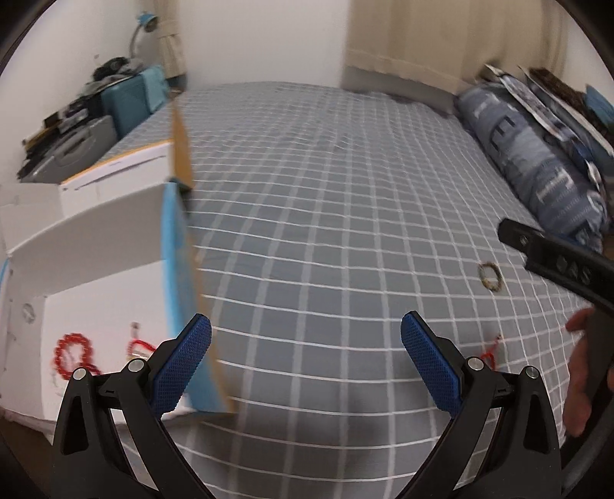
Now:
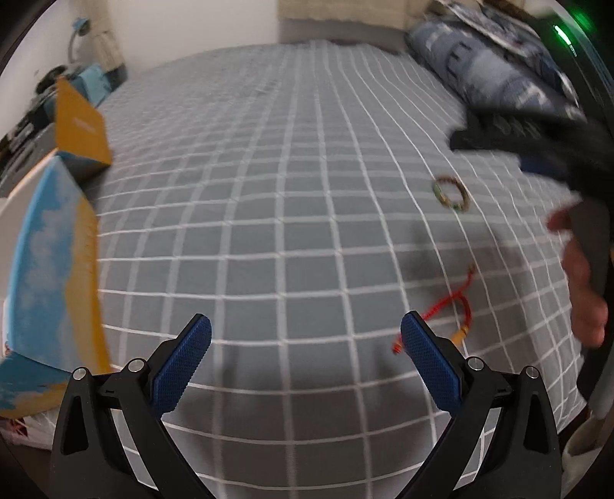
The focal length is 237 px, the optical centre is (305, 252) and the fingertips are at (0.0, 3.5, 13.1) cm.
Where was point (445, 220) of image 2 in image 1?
[485, 298]
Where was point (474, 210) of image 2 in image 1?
[504, 290]
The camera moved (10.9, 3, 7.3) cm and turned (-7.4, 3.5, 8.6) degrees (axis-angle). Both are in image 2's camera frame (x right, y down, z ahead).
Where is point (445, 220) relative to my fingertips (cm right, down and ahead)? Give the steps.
Match in image 1: (485, 298)
Lens distortion: too large to triangulate
Depth by eye ≈ 23.1 cm
Right of the camera ≈ 15.8 cm
Down from the camera ≈ -3.6 cm
Offset = (right, down, depth) − fingertips = (15.8, -3.6, 23.1) − (0.0, 3.5, 13.1) = (15.8, -7.1, 10.0) cm
Between the fingers? no
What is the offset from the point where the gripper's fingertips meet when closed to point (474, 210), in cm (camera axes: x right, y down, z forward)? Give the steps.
Match in image 1: (504, 290)
Lens distortion: too large to triangulate
Depth by eye ≈ 24.2 cm
Right of the camera ≈ 21.5 cm
Down from the camera ≈ -5.3 cm
Offset = (right, down, depth) − fingertips = (21.5, -5.3, 24.2) − (0.0, 3.5, 13.1) = (21.5, -8.8, 11.1) cm
Between the fingers? no
